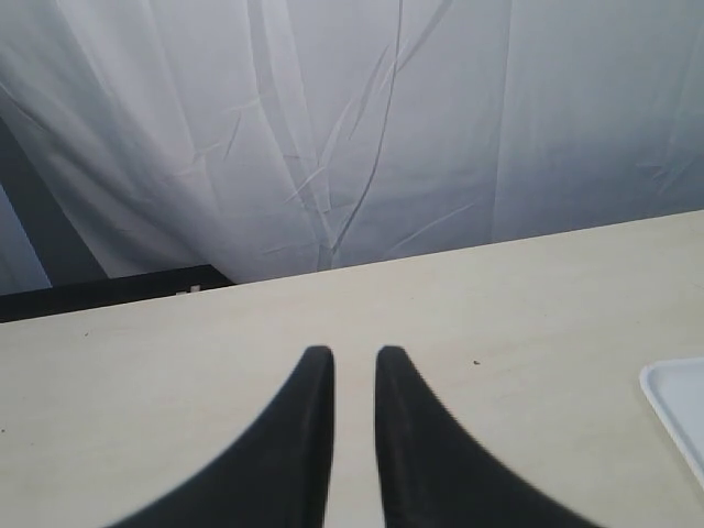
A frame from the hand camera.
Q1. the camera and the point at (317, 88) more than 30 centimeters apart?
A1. yep

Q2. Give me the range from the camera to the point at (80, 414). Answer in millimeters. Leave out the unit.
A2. 497

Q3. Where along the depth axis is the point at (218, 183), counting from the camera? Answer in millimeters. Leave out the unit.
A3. 739

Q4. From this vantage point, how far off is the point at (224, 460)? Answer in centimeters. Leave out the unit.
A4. 7.3

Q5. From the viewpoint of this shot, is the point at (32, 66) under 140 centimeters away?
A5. yep

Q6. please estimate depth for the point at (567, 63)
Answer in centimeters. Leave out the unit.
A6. 69.7

